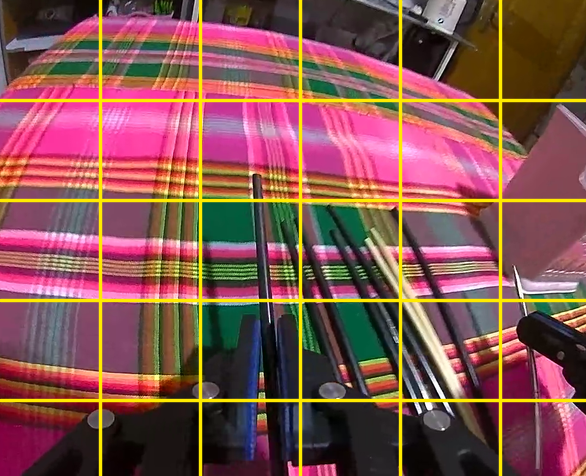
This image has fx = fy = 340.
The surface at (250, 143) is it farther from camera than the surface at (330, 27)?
no
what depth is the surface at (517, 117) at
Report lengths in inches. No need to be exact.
about 63 inches
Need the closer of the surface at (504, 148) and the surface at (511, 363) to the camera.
the surface at (511, 363)
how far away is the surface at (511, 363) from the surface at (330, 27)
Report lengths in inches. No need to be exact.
about 61 inches
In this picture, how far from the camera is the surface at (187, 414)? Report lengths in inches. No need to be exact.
about 3 inches
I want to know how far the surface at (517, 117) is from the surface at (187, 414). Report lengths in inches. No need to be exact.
about 87 inches
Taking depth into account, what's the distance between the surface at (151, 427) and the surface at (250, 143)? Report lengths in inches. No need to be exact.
about 9 inches
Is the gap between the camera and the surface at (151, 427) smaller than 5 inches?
yes
